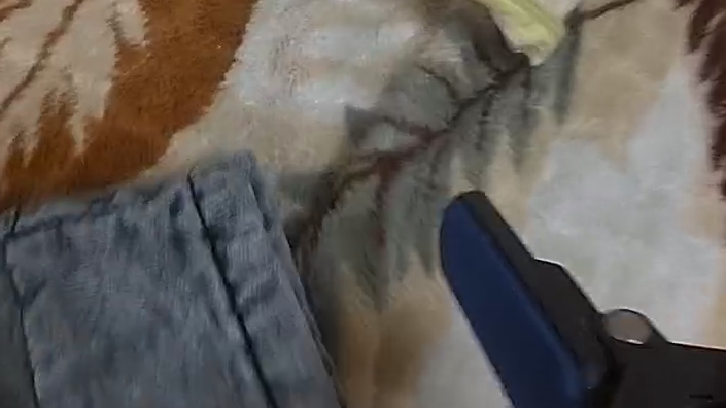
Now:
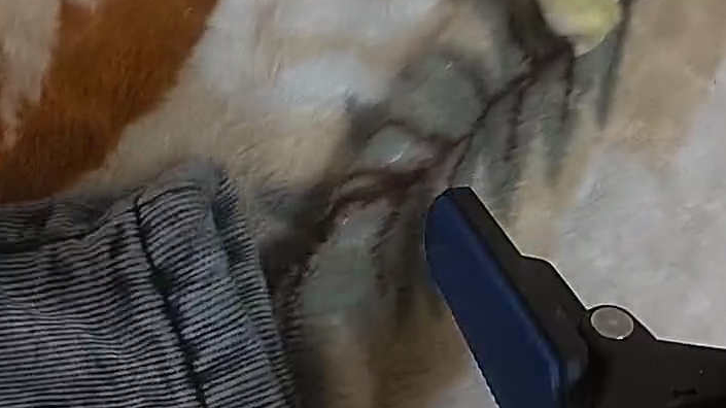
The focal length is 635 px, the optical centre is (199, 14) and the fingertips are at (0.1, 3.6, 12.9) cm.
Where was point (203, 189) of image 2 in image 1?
[242, 164]
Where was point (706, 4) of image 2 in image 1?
[656, 21]
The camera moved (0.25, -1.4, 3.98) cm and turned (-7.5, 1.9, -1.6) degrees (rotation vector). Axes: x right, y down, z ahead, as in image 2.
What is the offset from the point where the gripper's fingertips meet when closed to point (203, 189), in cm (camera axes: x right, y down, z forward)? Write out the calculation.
Match in image 1: (242, 164)
Lens distortion: small
Without the rotation = (242, 164) rotated by (7.5, -1.9, 1.6) degrees = (217, 79)
Disparity in y = 79 - 189 = -110 px
Pixels from centre = 79 - 14 = 65 px
Depth = (focal length · move down - pixels from centre · move ahead) / disparity = (635 · (-1.4) - 65 · 3.98) / (-110) = (-889 - 258.7) / (-110) = -1147.7 / (-110) = 10.4 cm
Right of the camera = (x - centre x) · depth / focal length = (203 - 199) · 10.4 / 635 = 0.1 cm
Down from the camera = (y - centre y) · depth / focal length = (189 - 14) · 10.4 / 635 = 2.9 cm
From the fingertips = (right, down, depth) - fingertips = (0.1, 2.9, 10.4) - (0.1, 3.6, 12.9) = (0.0, -0.7, -2.5) cm
Would closing now pinch that exact spot? maybe
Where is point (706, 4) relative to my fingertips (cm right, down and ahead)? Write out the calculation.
Match in image 1: (656, 21)
Lens distortion: too large to triangulate
Depth ≈ 14.5 cm
Right of the camera ≈ 15.2 cm
Down from the camera ≈ -0.3 cm
From the fingertips = (right, down, depth) - fingertips = (15.2, -0.3, 14.5) - (0.1, 3.6, 12.9) = (15.1, -3.9, 1.6) cm
Would closing now pinch that exact spot? no
